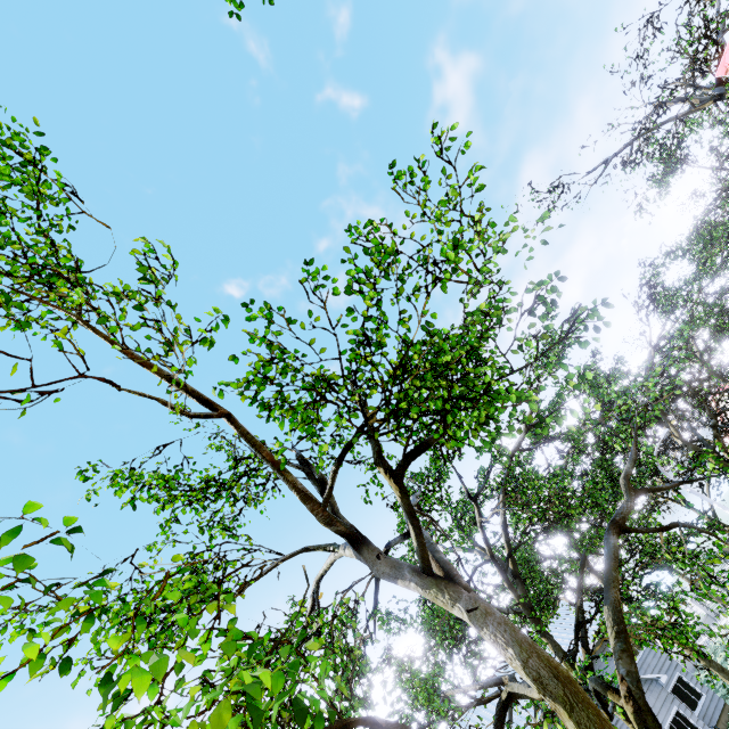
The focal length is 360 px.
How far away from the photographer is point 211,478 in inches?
289

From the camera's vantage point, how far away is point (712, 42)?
26.1m

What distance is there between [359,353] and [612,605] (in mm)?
4868

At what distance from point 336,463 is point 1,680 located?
4.63 metres

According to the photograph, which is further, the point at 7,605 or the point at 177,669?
the point at 177,669

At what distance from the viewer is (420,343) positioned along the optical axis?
6168mm

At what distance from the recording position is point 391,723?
14.9 feet

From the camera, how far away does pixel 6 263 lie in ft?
21.2

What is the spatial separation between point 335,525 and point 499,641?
300 cm

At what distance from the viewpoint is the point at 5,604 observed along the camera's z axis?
6.54 ft

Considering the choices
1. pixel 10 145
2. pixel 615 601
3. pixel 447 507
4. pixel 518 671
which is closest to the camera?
pixel 518 671

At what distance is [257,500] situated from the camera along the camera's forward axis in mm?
8500

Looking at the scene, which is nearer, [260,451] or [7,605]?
[7,605]

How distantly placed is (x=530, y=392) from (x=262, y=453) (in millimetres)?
4641

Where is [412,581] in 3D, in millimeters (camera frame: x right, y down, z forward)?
(717, 3214, 5398)

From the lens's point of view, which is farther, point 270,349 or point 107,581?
point 270,349

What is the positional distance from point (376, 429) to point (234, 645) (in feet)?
14.2

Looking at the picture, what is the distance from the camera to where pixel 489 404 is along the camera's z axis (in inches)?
206

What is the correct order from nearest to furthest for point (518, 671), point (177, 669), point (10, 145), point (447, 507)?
point (177, 669) < point (518, 671) < point (10, 145) < point (447, 507)

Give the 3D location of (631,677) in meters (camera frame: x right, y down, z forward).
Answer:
(3.09, 3.62, 4.21)

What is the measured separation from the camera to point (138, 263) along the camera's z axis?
507cm

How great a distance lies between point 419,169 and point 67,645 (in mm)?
6759

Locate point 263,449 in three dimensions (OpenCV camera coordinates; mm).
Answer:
(-1852, 1559, 6695)
